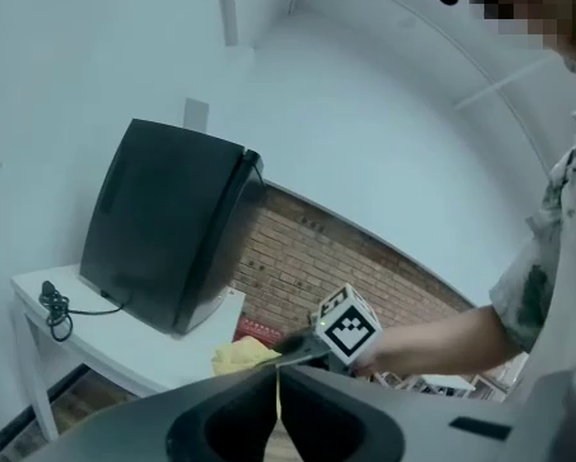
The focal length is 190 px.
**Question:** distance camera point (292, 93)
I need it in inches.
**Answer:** about 50.0 in

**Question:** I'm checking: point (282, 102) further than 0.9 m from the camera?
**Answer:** yes

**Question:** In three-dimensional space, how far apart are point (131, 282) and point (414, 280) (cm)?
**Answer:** about 186.3 cm

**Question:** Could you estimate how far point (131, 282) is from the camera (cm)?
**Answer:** about 38.0 cm

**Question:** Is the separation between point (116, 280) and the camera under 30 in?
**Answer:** yes

